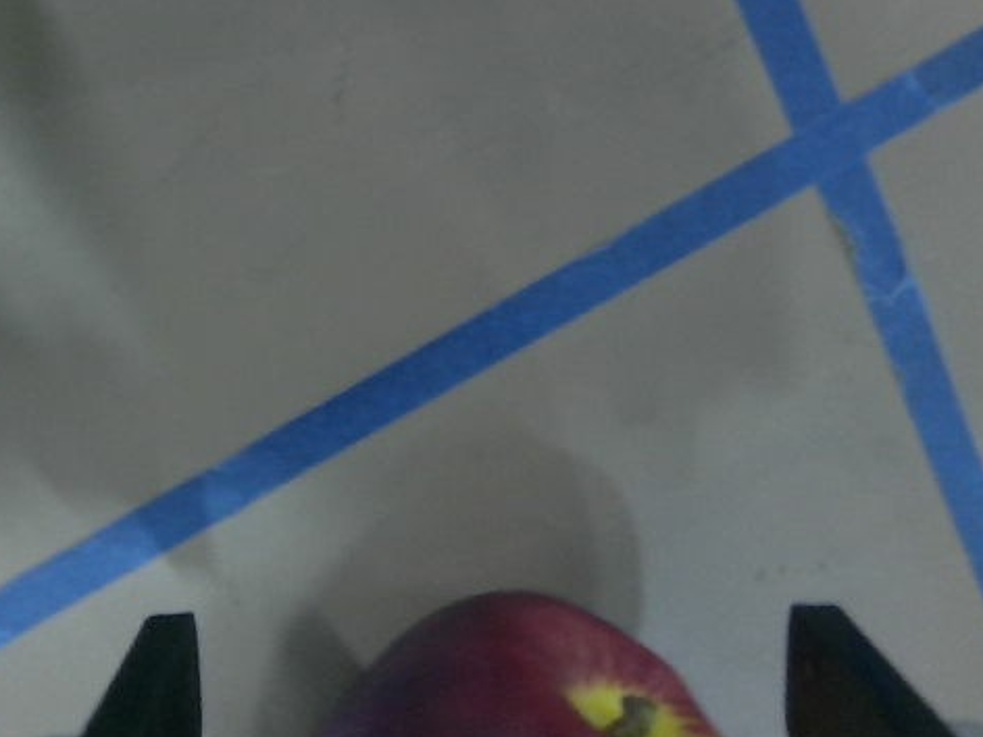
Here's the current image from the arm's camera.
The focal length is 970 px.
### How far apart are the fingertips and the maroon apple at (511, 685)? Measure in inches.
0.4in

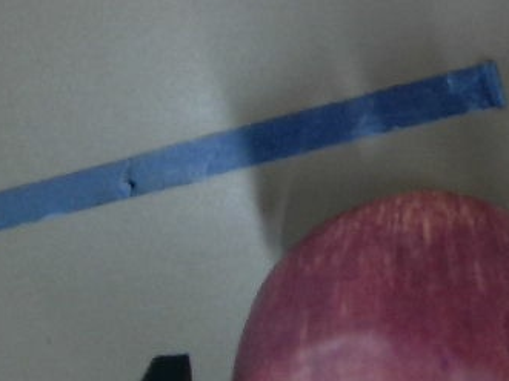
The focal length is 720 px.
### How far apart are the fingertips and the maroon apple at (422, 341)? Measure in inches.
2.0in

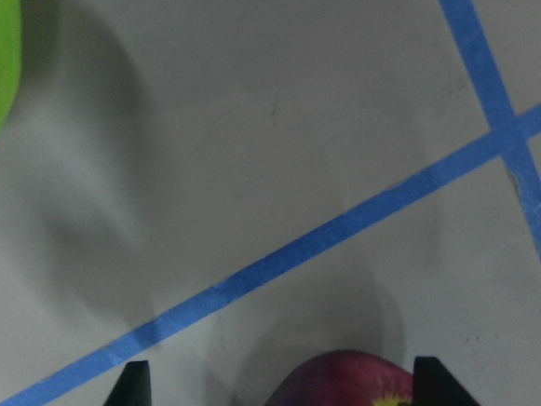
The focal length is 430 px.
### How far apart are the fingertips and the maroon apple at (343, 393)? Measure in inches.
1.0in

